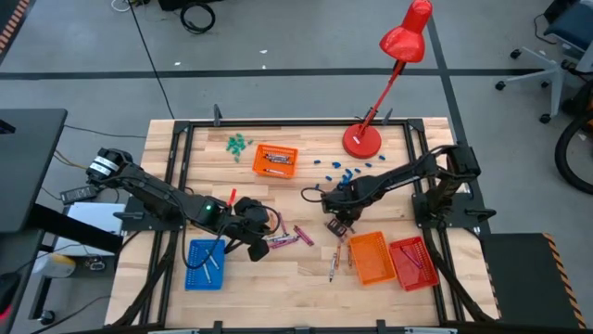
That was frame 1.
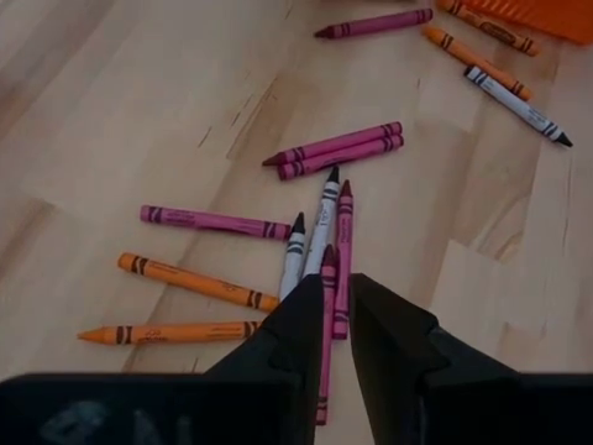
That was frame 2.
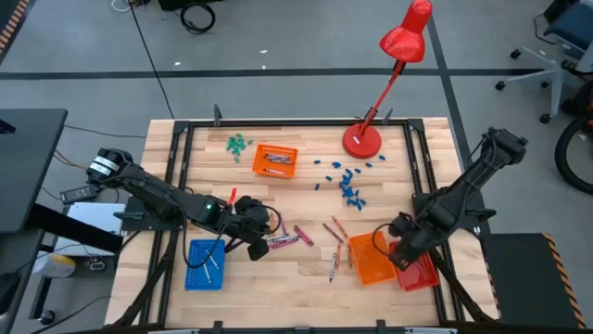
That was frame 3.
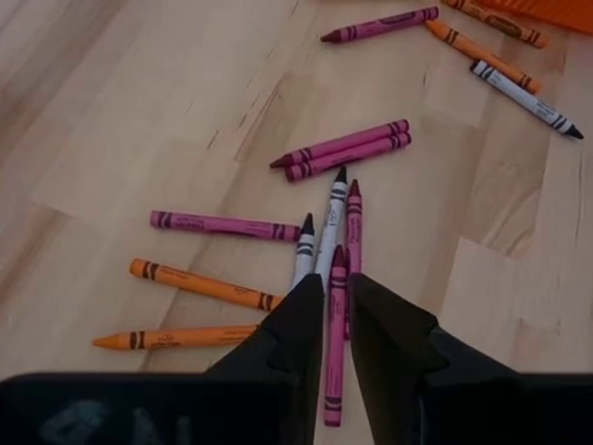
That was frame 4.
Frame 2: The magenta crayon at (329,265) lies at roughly twenty-two centimetres from the camera.
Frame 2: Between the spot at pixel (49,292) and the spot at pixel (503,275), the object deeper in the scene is the spot at pixel (503,275).
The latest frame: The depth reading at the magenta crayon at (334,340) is twenty-one centimetres.
